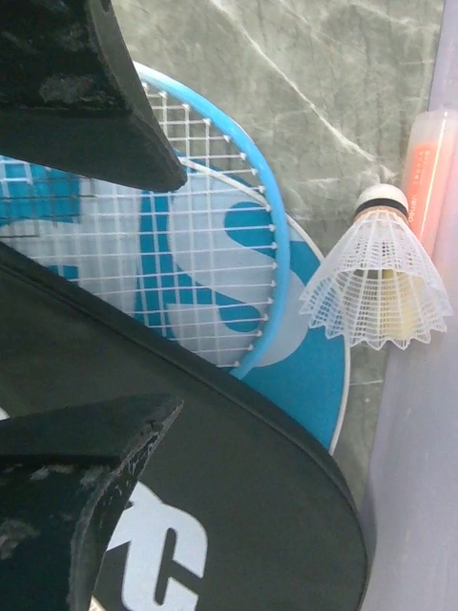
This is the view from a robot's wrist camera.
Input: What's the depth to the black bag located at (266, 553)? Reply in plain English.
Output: The black bag located at (266, 553) has a depth from the camera of 21.8 cm.
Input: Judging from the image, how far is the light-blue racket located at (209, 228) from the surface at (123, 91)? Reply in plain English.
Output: The distance of the light-blue racket located at (209, 228) from the surface at (123, 91) is about 11.4 cm.
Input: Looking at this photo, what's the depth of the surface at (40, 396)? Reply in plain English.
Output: Looking through the camera, the surface at (40, 396) is about 19.6 cm away.
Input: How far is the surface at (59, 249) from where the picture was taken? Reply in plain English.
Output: The surface at (59, 249) sits 19.1 cm from the camera.
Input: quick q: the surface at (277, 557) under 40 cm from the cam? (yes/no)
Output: yes
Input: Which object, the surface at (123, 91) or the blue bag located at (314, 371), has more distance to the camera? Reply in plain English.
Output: Out of the surface at (123, 91) and the blue bag located at (314, 371), the one further from the camera is the blue bag located at (314, 371).
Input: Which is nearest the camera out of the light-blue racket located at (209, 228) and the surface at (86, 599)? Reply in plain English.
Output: Out of the light-blue racket located at (209, 228) and the surface at (86, 599), closest to the camera is the surface at (86, 599).
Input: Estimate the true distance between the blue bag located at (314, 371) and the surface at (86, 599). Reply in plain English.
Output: The 3D distance between the blue bag located at (314, 371) and the surface at (86, 599) comes to 16.7 cm.
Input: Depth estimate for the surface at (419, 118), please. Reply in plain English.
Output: The estimated depth of the surface at (419, 118) from the camera is 21.2 cm.
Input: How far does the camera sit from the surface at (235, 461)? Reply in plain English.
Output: In this image, the depth of the surface at (235, 461) is roughly 20.3 cm.
